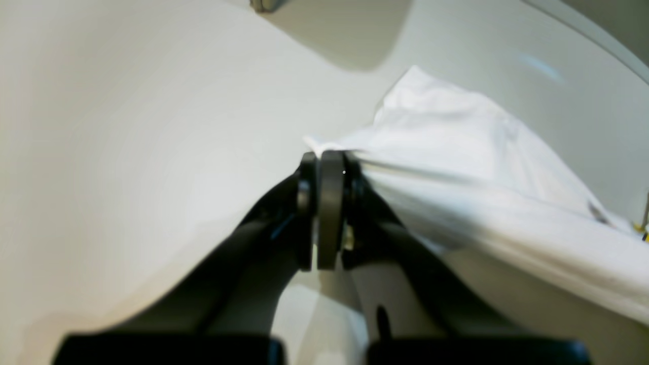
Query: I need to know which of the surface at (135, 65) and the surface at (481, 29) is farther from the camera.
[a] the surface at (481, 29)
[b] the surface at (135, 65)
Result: a
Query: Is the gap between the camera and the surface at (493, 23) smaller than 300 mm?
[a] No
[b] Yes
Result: a
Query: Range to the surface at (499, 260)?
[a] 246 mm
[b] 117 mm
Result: a
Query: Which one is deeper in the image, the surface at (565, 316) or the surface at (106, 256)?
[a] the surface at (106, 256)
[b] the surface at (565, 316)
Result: b
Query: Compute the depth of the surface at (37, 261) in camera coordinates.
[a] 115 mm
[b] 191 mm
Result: b
